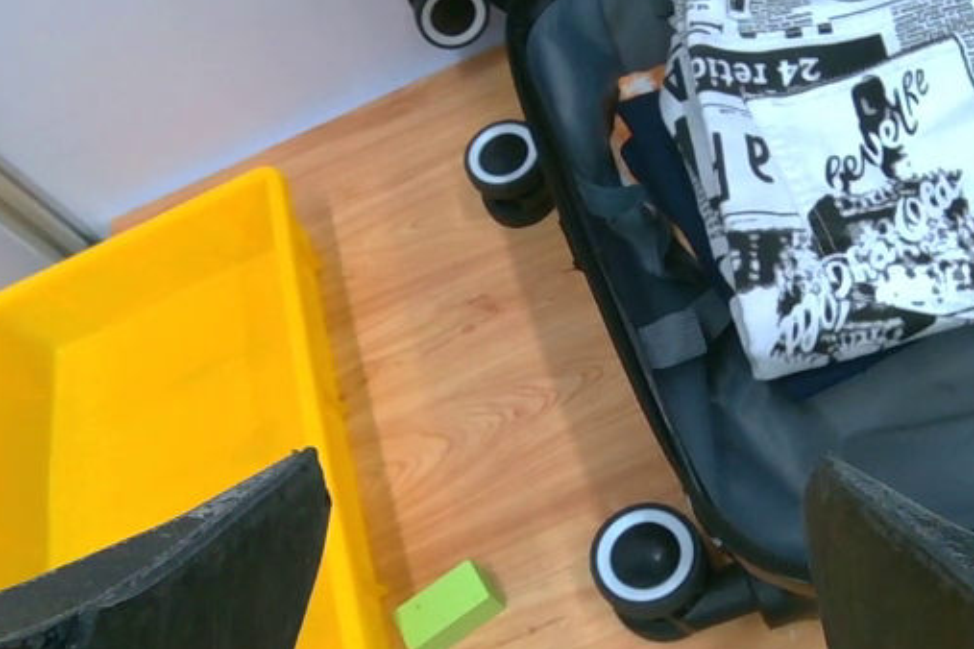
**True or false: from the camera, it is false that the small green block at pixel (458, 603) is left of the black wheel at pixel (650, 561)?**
false

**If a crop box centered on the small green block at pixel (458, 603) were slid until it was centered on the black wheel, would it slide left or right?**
right

